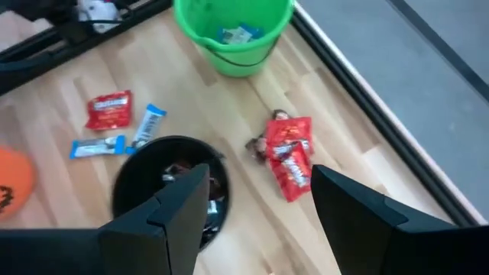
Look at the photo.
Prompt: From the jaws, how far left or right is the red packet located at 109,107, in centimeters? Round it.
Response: left by 25 centimeters

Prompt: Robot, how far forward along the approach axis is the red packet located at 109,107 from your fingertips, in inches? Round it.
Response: 13 inches

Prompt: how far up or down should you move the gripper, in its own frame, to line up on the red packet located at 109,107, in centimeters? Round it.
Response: down by 5 centimeters

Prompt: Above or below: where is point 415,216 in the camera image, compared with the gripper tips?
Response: below

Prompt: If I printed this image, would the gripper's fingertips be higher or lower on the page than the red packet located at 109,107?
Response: lower

